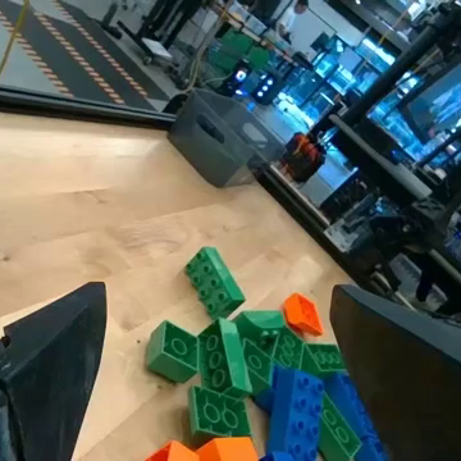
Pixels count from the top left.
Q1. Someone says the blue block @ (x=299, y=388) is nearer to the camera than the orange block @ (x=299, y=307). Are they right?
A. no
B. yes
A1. B

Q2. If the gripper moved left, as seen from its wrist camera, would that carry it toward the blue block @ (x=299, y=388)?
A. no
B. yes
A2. A

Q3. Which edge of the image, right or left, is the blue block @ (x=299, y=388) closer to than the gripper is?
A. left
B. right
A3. B

